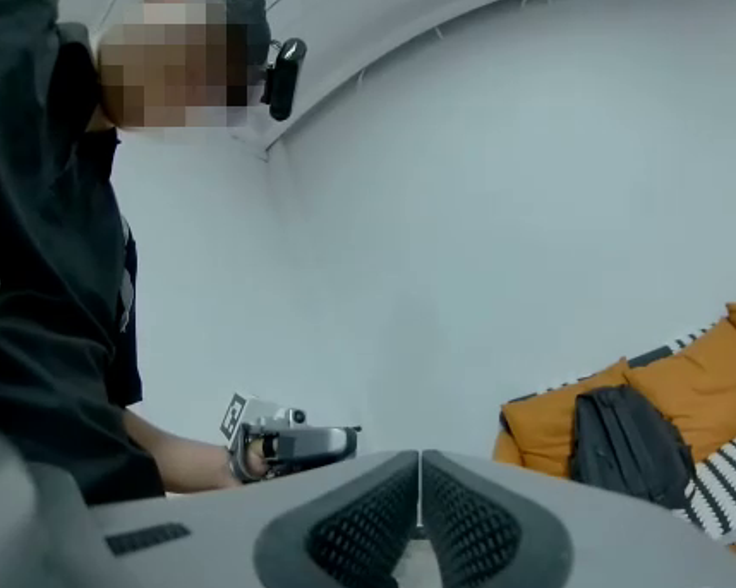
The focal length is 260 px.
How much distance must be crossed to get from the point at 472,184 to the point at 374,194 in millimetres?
545

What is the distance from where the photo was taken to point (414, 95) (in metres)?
1.385

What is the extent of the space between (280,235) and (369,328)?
2.977 ft

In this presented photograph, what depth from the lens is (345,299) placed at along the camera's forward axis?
1.477 m

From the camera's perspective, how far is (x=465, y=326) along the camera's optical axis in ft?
3.666

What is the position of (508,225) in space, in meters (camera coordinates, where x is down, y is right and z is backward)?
(-0.328, 0.625, -1.056)

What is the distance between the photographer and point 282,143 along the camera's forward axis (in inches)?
75.42

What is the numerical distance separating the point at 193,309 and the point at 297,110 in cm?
142.8

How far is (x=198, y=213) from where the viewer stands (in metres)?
1.292

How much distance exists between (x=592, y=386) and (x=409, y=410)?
858 millimetres

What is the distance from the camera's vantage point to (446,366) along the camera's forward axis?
45.07 inches

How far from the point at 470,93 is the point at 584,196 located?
85.1 cm

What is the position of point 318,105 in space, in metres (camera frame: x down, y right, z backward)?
(-1.390, -0.407, -1.747)

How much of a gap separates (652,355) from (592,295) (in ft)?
1.213

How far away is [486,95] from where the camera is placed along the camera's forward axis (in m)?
1.153

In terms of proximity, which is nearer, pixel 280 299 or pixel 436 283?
pixel 436 283

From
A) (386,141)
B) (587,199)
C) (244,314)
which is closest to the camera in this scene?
(587,199)

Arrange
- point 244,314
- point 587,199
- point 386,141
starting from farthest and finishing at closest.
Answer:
point 386,141 > point 244,314 > point 587,199

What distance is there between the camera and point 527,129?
1033mm

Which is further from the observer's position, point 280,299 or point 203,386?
point 280,299

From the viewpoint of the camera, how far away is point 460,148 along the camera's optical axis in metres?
1.211

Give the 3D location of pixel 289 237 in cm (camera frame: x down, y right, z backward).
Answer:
(-38.6, -53.9, -177.1)
